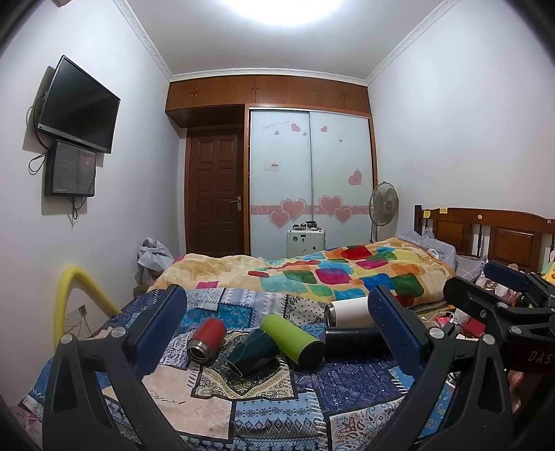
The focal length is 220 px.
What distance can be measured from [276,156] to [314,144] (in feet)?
1.493

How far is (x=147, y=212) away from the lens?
1.926 metres

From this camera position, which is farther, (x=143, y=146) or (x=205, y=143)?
(x=205, y=143)

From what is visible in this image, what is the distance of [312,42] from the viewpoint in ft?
5.220

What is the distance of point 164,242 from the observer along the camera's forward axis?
2331mm

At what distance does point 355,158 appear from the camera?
237.5 cm

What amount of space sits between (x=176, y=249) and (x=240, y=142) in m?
1.723

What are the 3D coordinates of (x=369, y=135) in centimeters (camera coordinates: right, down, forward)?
(113.4, -111.5, 236.2)

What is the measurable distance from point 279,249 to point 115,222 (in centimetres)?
167.8

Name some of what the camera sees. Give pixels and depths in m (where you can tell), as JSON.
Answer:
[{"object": "red flask", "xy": [206, 341], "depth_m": 0.371}, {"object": "dark green cup", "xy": [252, 351], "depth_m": 0.338}, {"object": "patchwork bedspread", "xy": [262, 413]}, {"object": "black flask", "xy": [355, 341], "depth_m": 0.362}, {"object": "white tumbler", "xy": [350, 310], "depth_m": 0.458}, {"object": "lime green bottle", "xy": [291, 341], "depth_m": 0.375}]

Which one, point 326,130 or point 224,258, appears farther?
point 326,130

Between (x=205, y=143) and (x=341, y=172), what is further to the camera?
(x=205, y=143)

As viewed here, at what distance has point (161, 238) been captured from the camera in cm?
225.5

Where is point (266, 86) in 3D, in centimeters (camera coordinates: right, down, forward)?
(-13.1, -164.5, 220.0)

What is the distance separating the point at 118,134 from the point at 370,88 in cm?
283.3

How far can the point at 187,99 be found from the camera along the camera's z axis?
213.4cm

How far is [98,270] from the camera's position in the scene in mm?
1088

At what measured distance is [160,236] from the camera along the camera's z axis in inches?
88.12
